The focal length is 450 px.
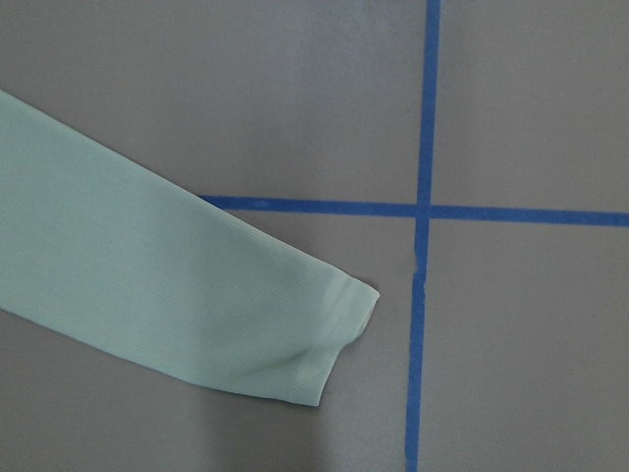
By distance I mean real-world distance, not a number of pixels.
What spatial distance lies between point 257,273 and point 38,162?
7.62 inches

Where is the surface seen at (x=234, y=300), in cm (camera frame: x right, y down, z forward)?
(-6.2, 5.0, 34.7)

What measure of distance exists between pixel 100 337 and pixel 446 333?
0.265 metres

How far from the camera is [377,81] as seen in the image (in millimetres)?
337

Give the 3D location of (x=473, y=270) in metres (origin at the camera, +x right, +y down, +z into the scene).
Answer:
(0.116, 0.027, 0.335)

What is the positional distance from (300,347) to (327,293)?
0.151ft

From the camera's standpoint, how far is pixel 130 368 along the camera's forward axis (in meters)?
0.353

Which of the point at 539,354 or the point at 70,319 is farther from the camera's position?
the point at 70,319

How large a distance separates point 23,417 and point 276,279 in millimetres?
232

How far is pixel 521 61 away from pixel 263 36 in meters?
0.190

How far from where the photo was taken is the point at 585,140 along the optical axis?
328 mm

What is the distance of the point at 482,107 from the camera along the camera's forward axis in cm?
33.3

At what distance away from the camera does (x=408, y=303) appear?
33.8cm

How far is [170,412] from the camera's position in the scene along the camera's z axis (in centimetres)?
35.1

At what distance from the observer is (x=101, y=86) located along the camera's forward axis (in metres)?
0.352

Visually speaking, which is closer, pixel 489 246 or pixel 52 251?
pixel 489 246

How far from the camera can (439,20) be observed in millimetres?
334

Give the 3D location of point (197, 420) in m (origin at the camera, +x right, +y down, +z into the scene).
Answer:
(-0.091, 0.143, 0.350)

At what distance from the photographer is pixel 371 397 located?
341 millimetres

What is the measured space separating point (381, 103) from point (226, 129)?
11.8 centimetres

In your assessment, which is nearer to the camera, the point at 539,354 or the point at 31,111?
the point at 539,354
